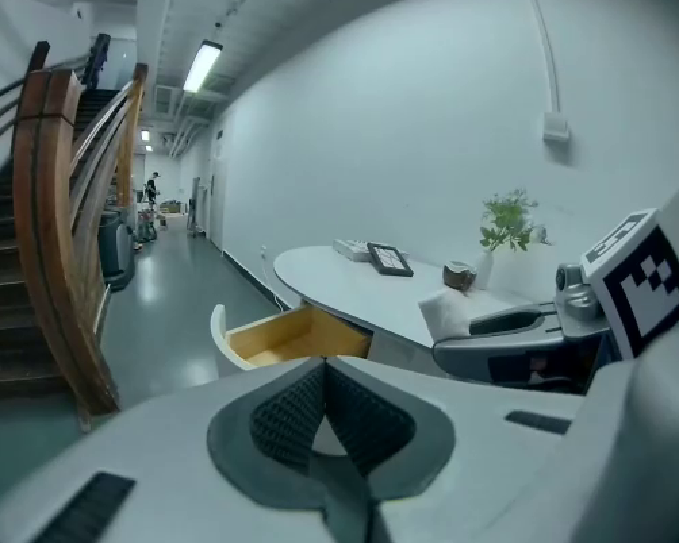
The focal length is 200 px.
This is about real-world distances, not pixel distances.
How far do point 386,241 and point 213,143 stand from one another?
3.530 metres

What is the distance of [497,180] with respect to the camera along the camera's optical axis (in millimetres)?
594

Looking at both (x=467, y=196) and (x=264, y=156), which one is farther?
(x=264, y=156)

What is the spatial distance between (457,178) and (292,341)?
2.698ft

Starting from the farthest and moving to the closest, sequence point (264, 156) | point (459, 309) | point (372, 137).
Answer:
1. point (264, 156)
2. point (372, 137)
3. point (459, 309)

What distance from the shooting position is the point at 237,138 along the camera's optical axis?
77.79 inches

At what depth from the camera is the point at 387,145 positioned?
2.789 feet

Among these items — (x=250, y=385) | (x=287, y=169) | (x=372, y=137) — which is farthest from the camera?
(x=287, y=169)

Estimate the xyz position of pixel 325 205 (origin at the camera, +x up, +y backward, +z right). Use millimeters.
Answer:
(388, -1164, -81)

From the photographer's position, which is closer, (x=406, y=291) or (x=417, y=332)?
(x=417, y=332)

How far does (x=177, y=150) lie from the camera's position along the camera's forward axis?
125.77 inches

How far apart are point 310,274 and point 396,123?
0.821 metres

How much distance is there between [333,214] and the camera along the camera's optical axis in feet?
3.698

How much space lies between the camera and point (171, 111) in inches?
88.95

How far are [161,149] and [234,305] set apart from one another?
14.155 ft

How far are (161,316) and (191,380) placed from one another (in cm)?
67.4

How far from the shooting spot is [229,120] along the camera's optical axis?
2.156m

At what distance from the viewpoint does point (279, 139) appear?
4.611 ft

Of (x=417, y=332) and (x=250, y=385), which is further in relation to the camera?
(x=417, y=332)

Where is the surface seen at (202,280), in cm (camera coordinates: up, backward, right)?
(-10.5, -182.9, -140.3)

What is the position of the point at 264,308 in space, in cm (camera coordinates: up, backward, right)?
(-31.9, -163.1, -62.5)

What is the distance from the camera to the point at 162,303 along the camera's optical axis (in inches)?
51.68

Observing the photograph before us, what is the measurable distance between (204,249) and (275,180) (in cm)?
196.9
